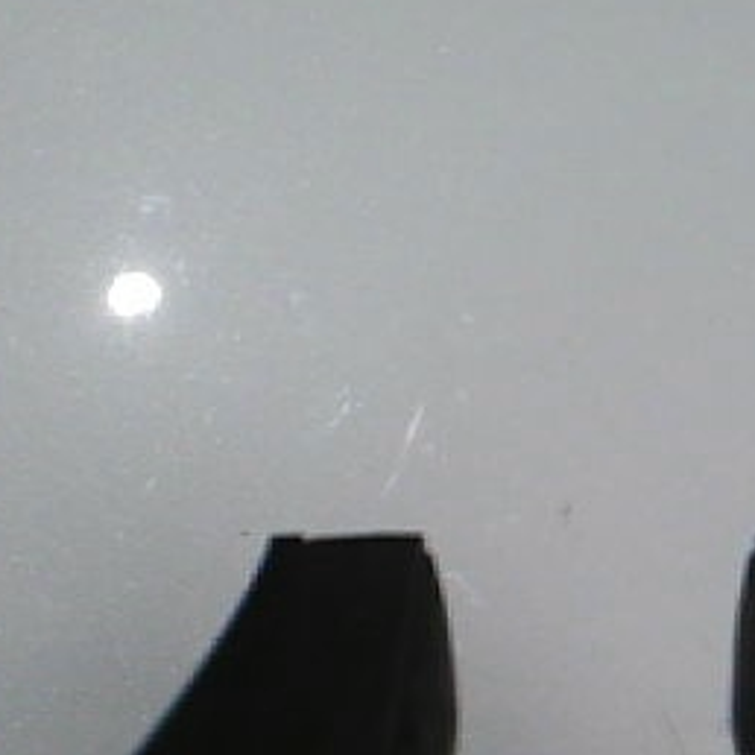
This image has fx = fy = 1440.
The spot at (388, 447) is 0 millimetres above the table.
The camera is 332 millimetres above the table.
